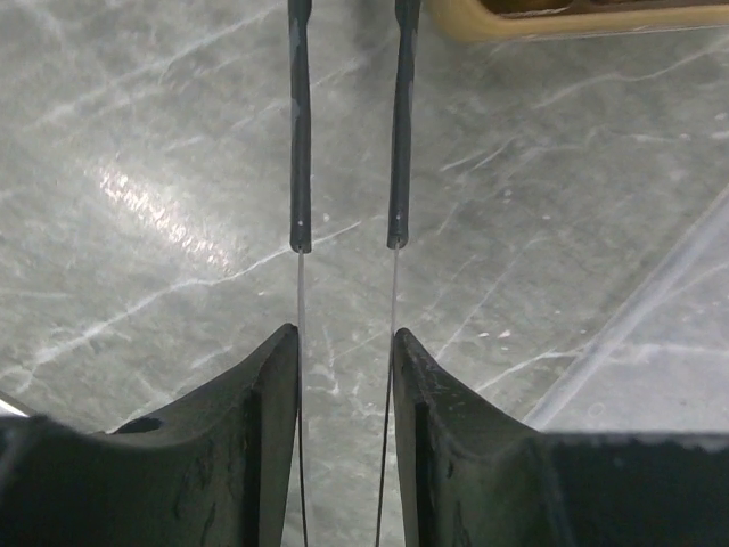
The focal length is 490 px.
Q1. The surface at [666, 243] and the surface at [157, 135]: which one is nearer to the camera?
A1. the surface at [157, 135]

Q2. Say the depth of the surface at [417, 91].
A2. approximately 9.4 in

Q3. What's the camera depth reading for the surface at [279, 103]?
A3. approximately 9.2 in

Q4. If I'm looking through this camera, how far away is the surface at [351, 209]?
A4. approximately 10.0 in

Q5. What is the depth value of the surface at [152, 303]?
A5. approximately 10.3 in

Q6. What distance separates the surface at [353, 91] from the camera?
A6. approximately 9.3 in

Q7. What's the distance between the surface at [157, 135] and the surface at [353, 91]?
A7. approximately 3.7 in

